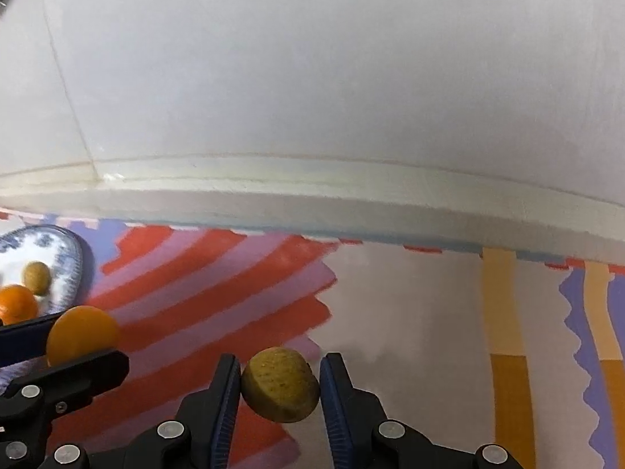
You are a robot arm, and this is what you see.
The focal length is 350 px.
Q: Grasp planning: width of the yellow-brown speckled fruit at (x=281, y=383)?
A: The yellow-brown speckled fruit at (x=281, y=383) measures 2.6 cm across.
